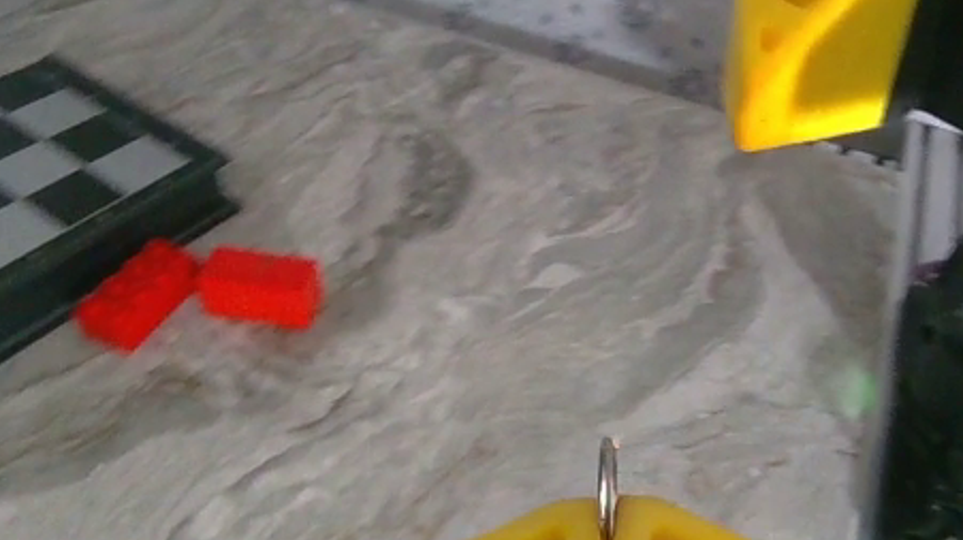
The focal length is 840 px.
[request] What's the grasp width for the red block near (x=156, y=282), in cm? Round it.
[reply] 4cm.
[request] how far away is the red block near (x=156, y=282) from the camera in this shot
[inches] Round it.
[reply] 18in.
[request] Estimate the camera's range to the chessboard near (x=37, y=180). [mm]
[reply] 479mm.
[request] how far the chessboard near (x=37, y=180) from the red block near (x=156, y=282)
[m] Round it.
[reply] 0.10m.
